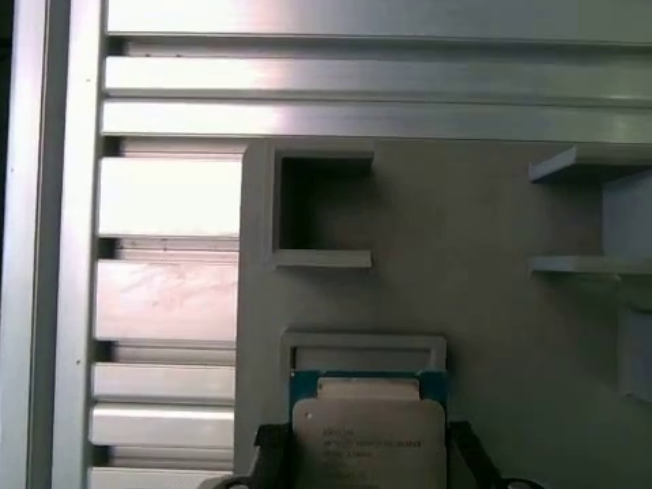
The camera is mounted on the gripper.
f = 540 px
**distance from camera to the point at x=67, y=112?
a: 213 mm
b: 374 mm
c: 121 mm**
a

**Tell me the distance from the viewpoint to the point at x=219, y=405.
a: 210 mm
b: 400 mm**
a

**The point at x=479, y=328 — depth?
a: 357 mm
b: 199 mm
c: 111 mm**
b

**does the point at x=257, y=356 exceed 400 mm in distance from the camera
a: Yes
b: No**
b

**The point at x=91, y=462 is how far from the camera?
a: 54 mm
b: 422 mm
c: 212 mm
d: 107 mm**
c

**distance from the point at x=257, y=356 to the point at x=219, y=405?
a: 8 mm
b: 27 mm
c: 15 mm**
b

